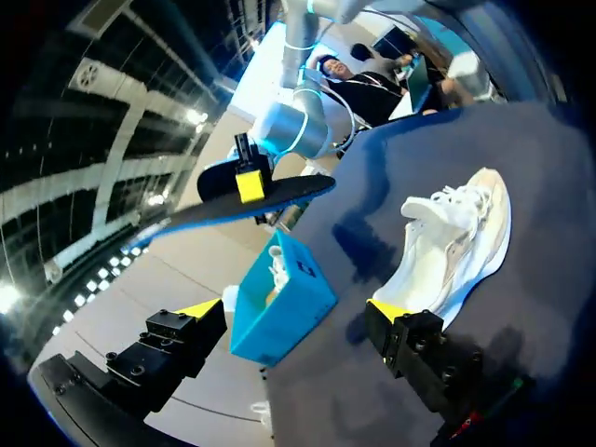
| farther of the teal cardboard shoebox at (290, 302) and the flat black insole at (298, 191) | The teal cardboard shoebox. |
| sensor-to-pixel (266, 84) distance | 152.6 centimetres. |
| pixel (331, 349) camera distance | 36.1 centimetres. |
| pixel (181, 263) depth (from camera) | 221.8 centimetres. |
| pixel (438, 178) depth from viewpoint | 34.6 centimetres. |
